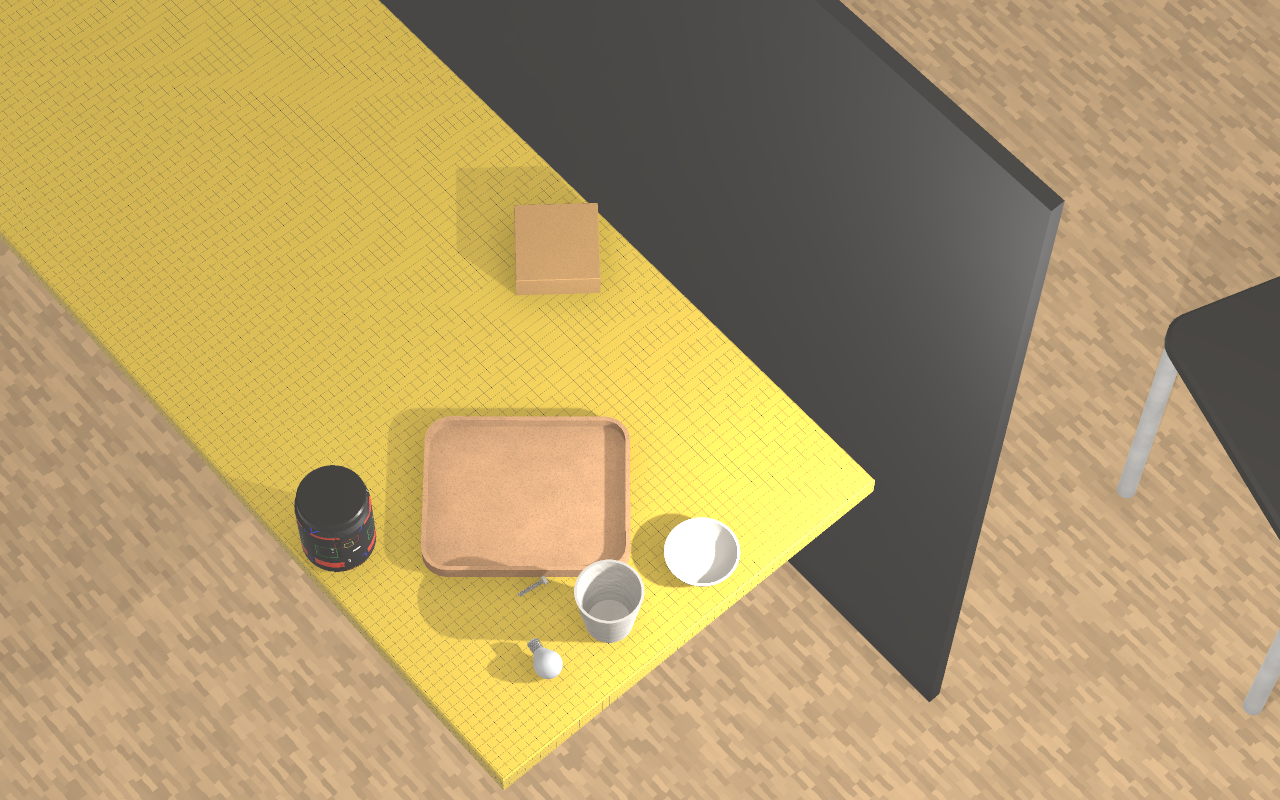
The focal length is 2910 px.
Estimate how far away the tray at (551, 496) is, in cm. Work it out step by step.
Physical size ~ 23.1 cm
Edges: (423, 496), (629, 496)
Size in pixels = 629 - 423 = 206 px
Distance from the camera = focal length * physical size / size in pixels = 2910 * 23.1 / 206 = 326.3 cm
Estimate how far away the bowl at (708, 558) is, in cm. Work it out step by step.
Physical size ~ 8.0 cm
Edges: (676, 526), (727, 577)
Size in pixels = sqrt((727 - 676)**2 + (577 - 526)**2) = 72 px
Distance from the camera = focal length * physical size / size in pixels = 2910 * 8.0 / 72 = 323.3 cm
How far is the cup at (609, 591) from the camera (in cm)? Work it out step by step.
Physical size ~ 8.9 cm
Edges: (609, 560), (609, 642)
Size in pixels = 642 - 560 = 82 px
Distance from the camera = focal length * physical size / size in pixels = 2910 * 8.9 / 82 = 315.8 cm
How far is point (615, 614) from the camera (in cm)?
320.3
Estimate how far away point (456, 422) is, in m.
3.31
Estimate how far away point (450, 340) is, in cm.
337.4
